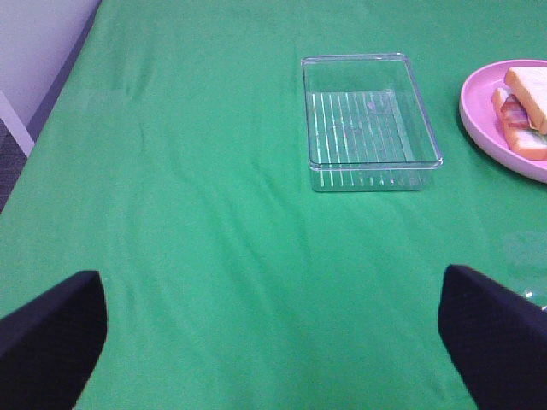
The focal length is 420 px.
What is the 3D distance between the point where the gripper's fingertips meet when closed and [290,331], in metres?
0.26

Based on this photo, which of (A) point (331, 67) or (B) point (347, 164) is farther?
(A) point (331, 67)

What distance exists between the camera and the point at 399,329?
14.27 inches

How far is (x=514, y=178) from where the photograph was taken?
467mm

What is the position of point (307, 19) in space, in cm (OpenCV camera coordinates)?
(5.8, -27.4, 69.4)

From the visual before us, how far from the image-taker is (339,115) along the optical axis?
1.771 feet

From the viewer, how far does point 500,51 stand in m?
0.62

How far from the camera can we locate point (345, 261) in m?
0.41

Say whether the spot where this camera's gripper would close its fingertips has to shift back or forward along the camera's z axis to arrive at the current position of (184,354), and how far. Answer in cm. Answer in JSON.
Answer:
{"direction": "forward", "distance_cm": 23.2}

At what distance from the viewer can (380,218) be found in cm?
43.7

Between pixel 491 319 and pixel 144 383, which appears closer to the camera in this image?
pixel 491 319

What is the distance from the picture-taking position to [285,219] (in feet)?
1.44

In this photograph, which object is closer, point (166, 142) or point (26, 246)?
point (26, 246)

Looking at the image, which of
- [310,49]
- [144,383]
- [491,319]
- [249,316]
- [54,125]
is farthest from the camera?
[310,49]

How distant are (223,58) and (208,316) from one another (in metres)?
0.40

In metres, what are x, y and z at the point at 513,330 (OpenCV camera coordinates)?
(0.051, 0.030, 0.090)

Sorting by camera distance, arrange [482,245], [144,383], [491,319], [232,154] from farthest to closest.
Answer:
[232,154] → [482,245] → [144,383] → [491,319]

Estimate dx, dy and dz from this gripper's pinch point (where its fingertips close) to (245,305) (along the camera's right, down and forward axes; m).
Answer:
(-0.023, 0.075, 0.258)

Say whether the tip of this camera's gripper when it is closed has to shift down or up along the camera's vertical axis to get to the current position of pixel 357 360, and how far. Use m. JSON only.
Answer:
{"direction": "down", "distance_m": 0.110}

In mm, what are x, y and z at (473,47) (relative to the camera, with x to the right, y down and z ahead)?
(299, -206, 630)

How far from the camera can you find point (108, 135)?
1.724 feet

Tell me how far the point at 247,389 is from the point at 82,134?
1.198 ft

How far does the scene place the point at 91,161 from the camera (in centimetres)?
49.7

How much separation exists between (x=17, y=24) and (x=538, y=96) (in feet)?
2.19

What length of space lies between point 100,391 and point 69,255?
0.14 meters

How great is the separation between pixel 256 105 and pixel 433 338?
1.134ft

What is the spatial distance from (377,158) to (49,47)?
0.52m
